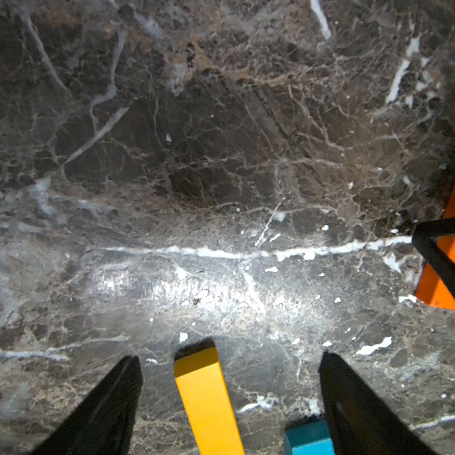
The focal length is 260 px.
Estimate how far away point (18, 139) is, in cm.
13.2
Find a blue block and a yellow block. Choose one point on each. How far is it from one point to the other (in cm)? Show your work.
Blue block: pixel (307, 438), depth ≈ 19.4 cm
Yellow block: pixel (198, 373), depth ≈ 16.1 cm
Gap across the image ≈ 10.2 cm
Depth gap = 19.4 − 16.1 = 3.3 cm
Straight-line distance = √(gap across the image² + depth gap²) = √(10.2² + 3.3²) = 10.7 cm
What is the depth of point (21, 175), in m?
0.136
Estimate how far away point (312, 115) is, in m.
0.156
